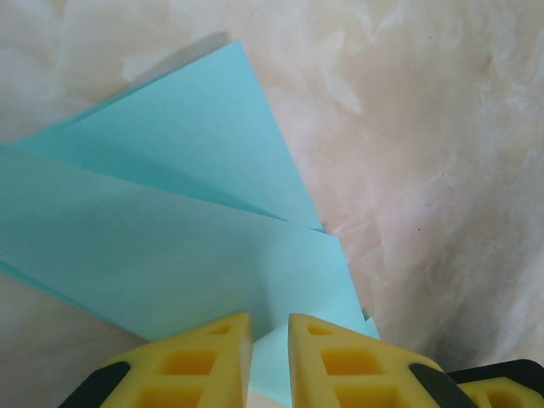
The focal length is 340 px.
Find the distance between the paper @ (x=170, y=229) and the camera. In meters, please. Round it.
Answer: 0.08 m
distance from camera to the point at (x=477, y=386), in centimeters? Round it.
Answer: 12 cm
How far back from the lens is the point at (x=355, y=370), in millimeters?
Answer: 73 mm
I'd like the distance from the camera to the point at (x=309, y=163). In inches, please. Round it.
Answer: 4 in
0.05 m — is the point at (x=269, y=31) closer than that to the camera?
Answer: no
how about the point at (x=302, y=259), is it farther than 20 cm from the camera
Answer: no
